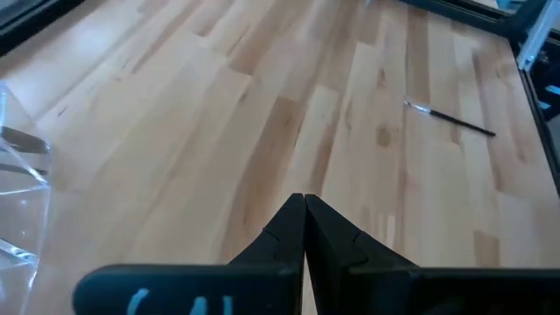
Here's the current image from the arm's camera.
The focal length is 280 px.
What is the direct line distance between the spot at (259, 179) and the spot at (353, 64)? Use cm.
The Euclidean distance from the spot at (259, 179) to the spot at (353, 64) measures 26 centimetres.
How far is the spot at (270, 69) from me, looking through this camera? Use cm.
The z-distance from the camera to the spot at (270, 69) is 41 centimetres.
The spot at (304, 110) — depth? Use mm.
The depth of the spot at (304, 110) is 374 millimetres.
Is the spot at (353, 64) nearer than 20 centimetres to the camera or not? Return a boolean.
false
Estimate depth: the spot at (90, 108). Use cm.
Along the camera's viewing axis, the spot at (90, 108) is 32 centimetres out.
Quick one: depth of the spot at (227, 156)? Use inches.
From the lens, the spot at (227, 156) is about 12 inches away.
